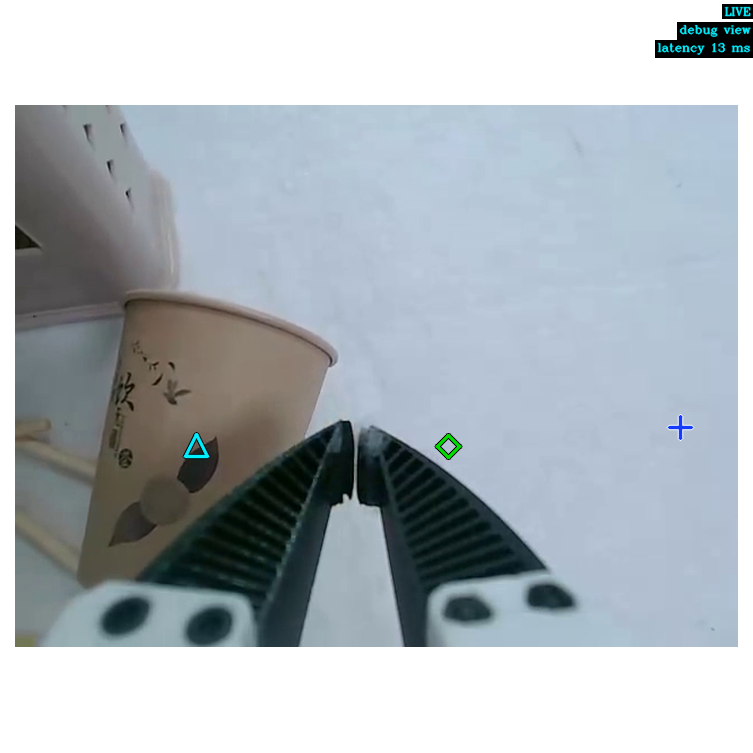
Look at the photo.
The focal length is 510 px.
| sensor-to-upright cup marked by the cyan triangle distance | 14.6 cm. |
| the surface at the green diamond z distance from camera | 21.4 cm. |
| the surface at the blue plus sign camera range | 22.2 cm. |
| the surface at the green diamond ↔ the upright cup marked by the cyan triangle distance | 10.7 cm. |
